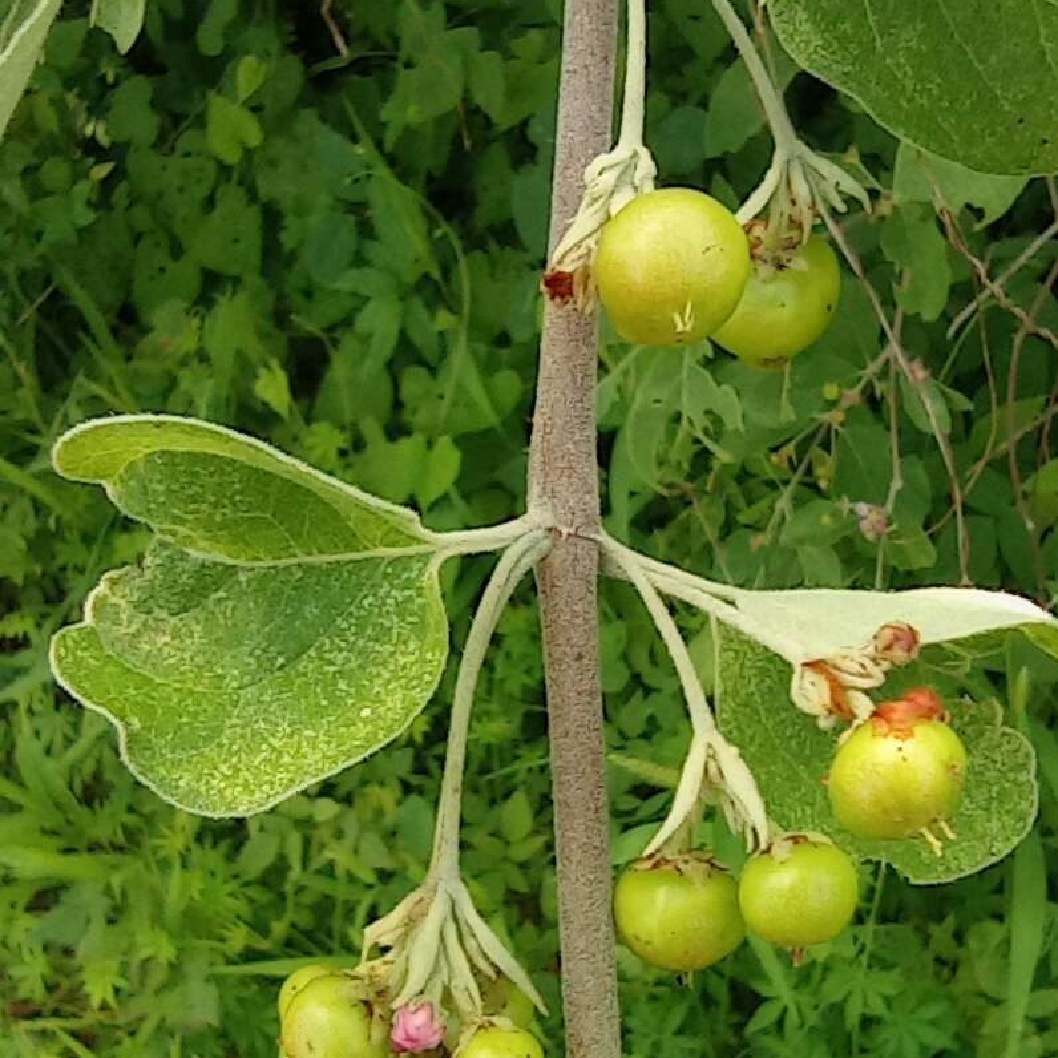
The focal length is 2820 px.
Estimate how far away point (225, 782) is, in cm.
21.2
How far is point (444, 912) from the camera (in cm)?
22.9
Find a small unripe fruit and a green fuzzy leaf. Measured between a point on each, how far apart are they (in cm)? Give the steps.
Small unripe fruit: pixel (671, 266), depth ≈ 20.1 cm
Green fuzzy leaf: pixel (247, 617), depth ≈ 22.1 cm
Gap across the image ≈ 4.1 cm
Depth gap = 22.1 - 20.1 = 2.0 cm
Total distance = √(gap across the image² + depth gap²) = √(4.1² + 2.0²) = 4.6 cm
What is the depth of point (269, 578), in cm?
22.1
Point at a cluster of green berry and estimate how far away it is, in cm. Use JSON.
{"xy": [799, 865], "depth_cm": 21.8}
